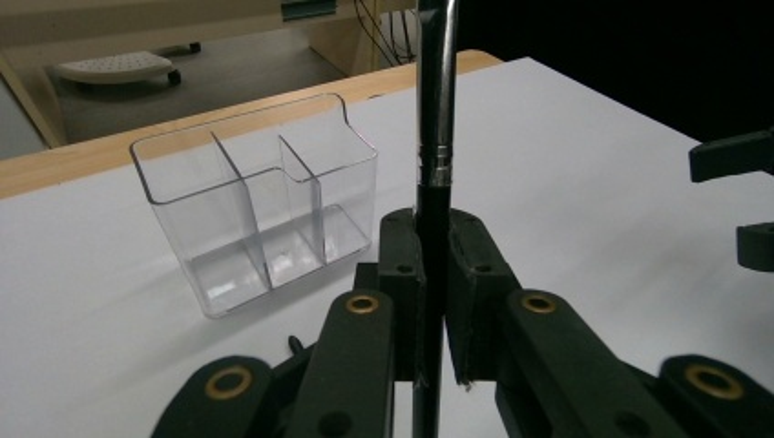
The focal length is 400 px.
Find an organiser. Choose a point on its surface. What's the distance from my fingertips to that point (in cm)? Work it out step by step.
Where the fingertips would meet: pixel (421, 244), depth ≈ 11.4 cm
Organiser: pixel (260, 177), depth ≈ 20.6 cm
Forward = object depth - fingertip depth = 20.6 - 11.4 = 9.2 cm
Right of the fingertips ≈ -7.6 cm
Down from the fingertips ≈ -2.9 cm
Total distance = √(forward² + right² + down²) = √(9.2² + (-7.6)² + (-2.9)²) = 12.3 cm
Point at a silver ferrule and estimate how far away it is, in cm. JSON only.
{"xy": [444, 41], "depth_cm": 6.7}
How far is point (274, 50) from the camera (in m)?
2.044
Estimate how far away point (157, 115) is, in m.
1.529
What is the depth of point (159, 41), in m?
1.226
